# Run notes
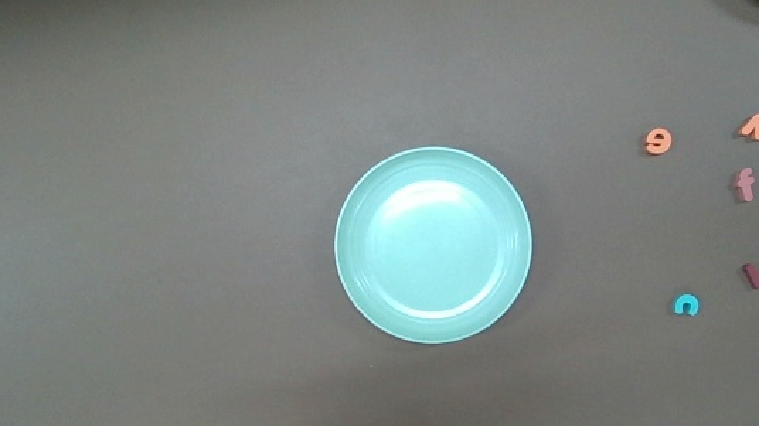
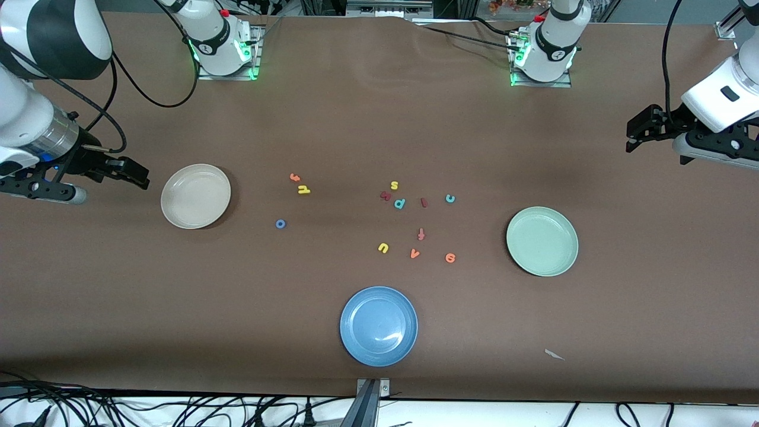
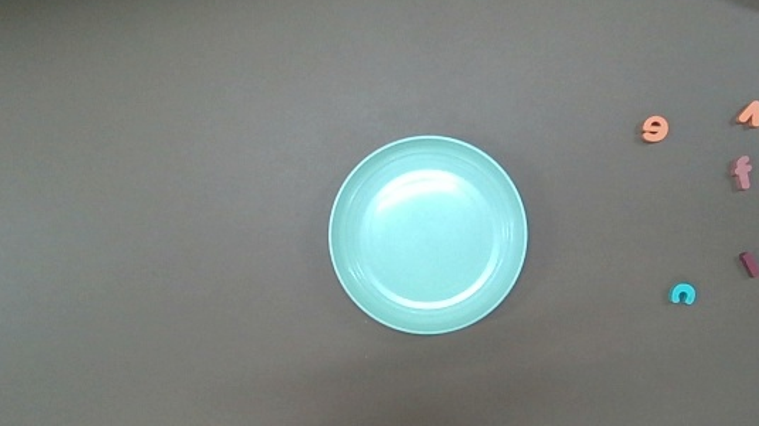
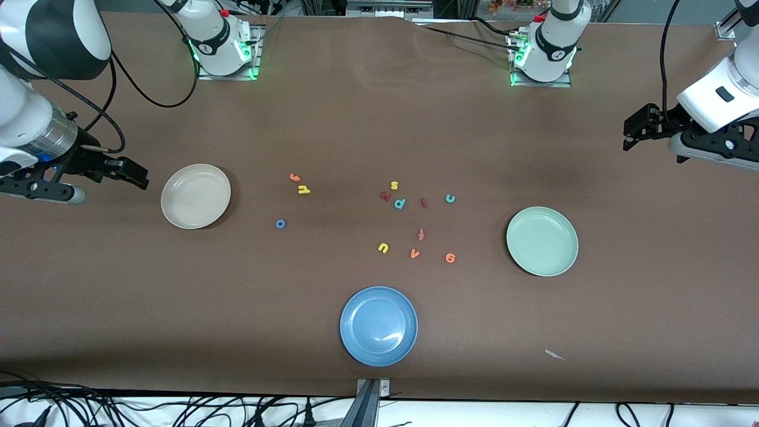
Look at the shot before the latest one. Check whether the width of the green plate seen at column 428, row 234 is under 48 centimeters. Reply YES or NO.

YES

